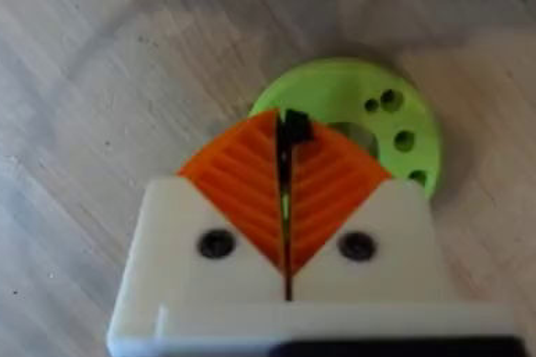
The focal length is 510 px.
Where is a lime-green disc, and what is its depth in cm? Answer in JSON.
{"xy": [360, 121], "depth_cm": 22.7}
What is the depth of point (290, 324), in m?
0.11
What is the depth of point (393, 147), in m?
0.23
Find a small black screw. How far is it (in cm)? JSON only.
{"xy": [292, 128], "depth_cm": 18.3}
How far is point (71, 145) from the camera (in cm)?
23.8
